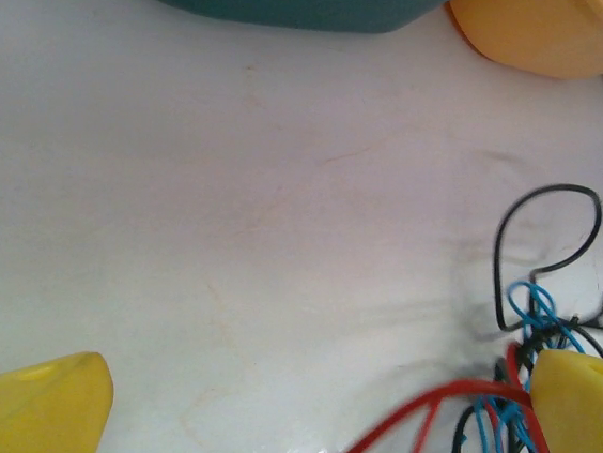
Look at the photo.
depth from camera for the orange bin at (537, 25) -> 18.2 centimeters.
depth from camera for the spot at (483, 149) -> 21.4 centimeters.
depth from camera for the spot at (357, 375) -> 16.1 centimeters.
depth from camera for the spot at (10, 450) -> 6.8 centimeters.
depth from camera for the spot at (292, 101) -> 15.8 centimeters.
